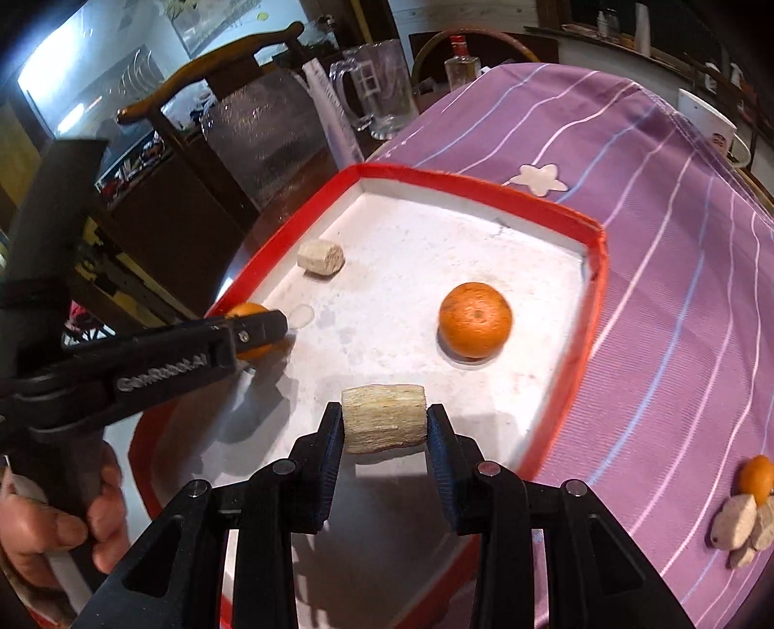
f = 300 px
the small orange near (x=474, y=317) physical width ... 3.3 centimeters.
